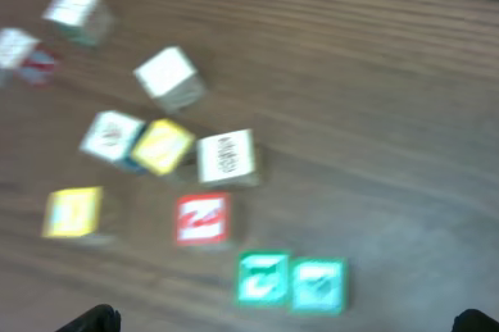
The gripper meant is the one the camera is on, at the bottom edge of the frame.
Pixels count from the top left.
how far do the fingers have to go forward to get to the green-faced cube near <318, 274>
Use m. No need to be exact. Roughly 0.11 m.
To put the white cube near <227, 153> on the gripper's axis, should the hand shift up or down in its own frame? It's down in the gripper's frame.
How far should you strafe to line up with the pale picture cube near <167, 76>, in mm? Around 90 mm left.
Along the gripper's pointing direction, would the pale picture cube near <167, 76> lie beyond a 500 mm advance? No
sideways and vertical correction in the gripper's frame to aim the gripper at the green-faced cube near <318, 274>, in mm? Shift 11 mm right and 71 mm down.
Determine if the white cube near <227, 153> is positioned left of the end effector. Yes
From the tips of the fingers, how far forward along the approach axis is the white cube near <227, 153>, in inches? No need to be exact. Roughly 7 in ahead of the tips.
